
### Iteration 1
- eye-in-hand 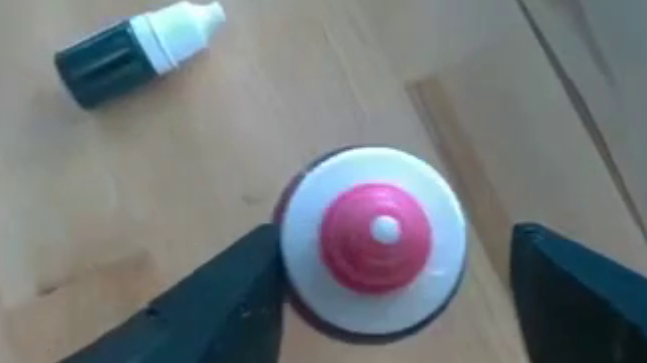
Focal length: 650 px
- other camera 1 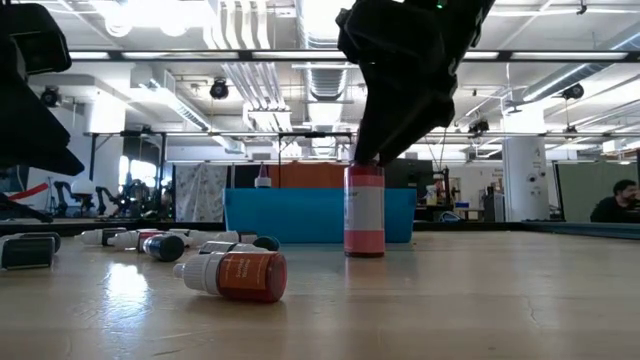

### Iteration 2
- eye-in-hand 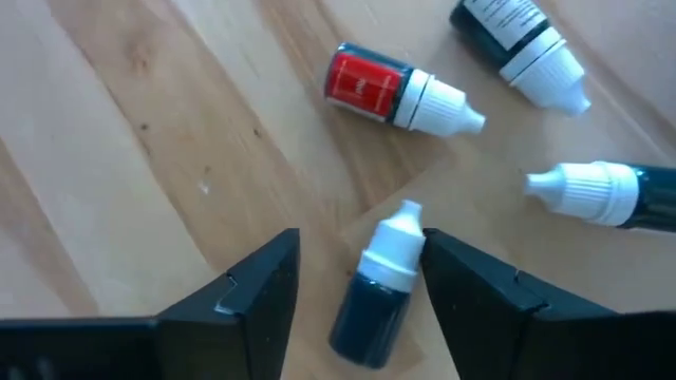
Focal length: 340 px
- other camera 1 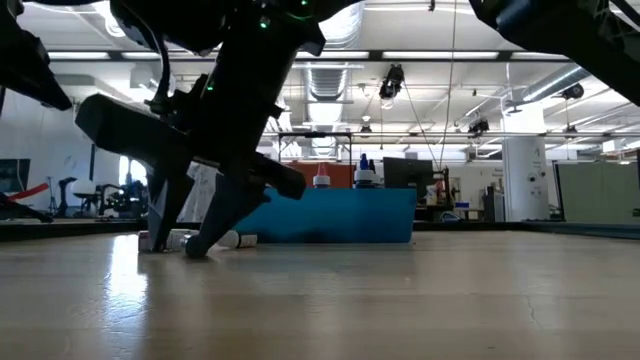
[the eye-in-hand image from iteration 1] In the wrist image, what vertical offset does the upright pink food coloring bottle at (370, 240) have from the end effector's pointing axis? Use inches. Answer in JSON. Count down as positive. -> {"down_in": -0.5}
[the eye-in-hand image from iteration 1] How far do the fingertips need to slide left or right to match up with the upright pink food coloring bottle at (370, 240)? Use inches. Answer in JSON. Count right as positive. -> {"right_in": -0.3}
